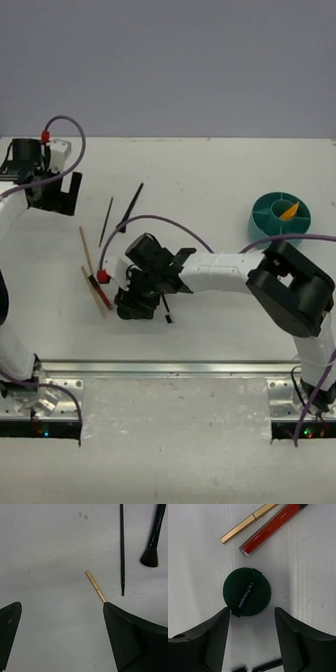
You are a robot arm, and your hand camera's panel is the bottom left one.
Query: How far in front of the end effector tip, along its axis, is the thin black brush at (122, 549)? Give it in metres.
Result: Around 0.126 m
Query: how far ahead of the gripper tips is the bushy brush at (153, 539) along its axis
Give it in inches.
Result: Around 5.1 in
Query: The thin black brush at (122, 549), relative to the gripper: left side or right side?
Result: Right
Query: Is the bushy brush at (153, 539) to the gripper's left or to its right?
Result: Right
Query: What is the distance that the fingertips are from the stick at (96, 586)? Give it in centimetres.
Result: Around 12.9 cm
